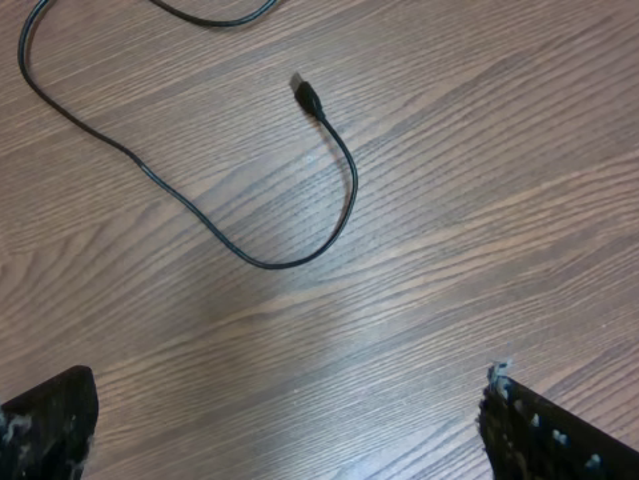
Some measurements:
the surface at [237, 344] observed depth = 0.38 m.
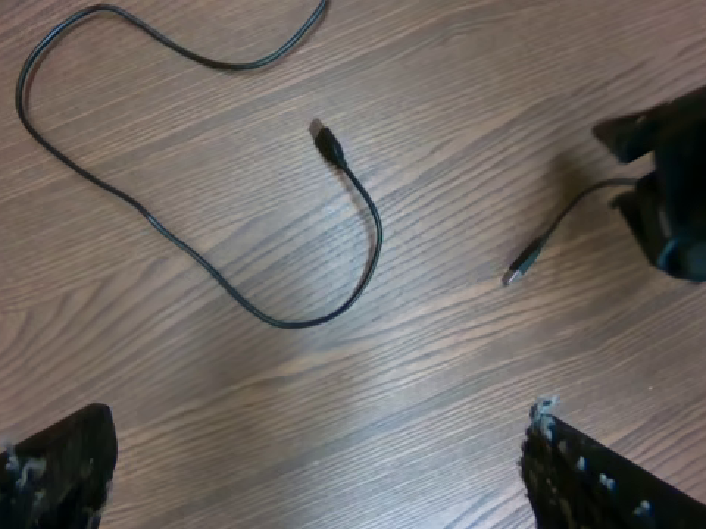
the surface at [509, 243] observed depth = 0.41 m.
